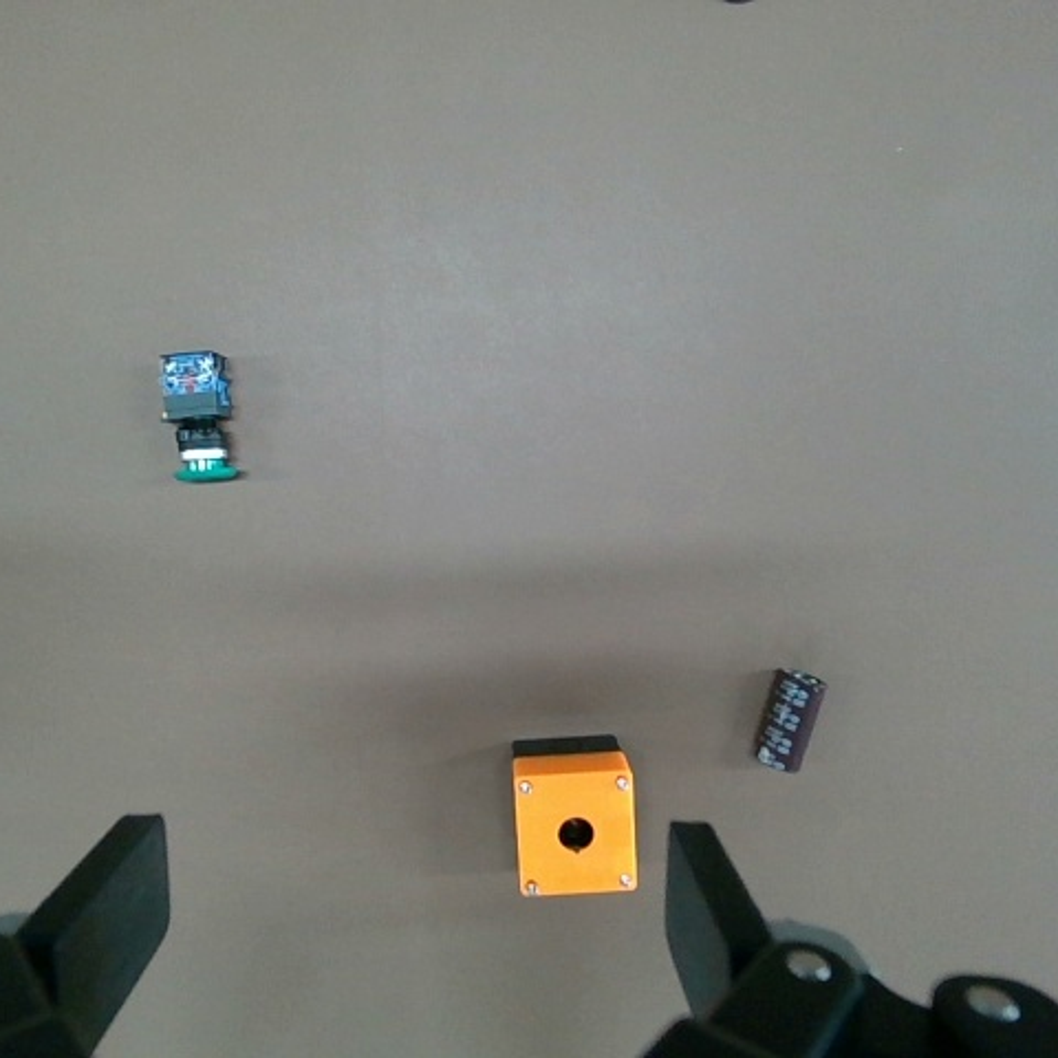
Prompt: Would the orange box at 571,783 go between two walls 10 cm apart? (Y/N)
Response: Y

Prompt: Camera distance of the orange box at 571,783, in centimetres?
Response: 52.1

